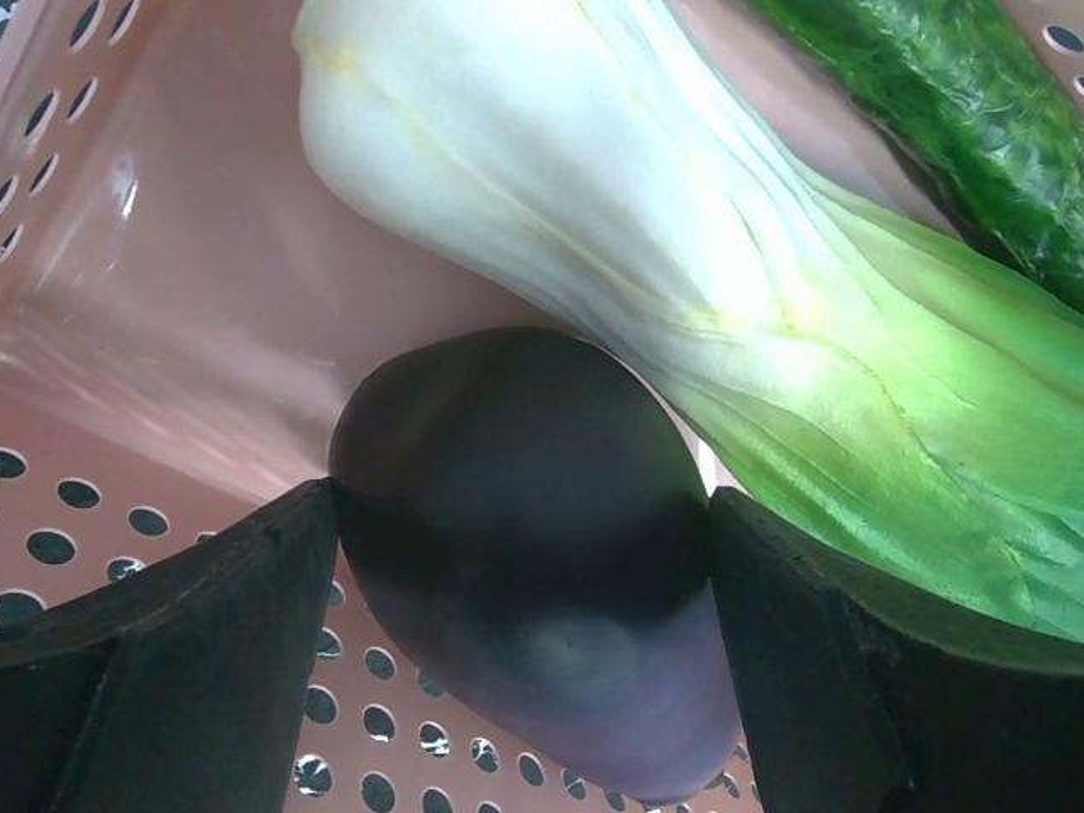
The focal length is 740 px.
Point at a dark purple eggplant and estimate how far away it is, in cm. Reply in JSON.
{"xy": [517, 483], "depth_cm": 12.8}
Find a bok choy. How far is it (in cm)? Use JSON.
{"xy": [986, 449], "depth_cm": 13.3}
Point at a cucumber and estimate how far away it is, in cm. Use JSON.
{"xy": [937, 68], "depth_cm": 13.3}
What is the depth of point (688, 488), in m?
0.140
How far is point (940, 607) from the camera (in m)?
0.086
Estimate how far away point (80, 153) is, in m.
0.133
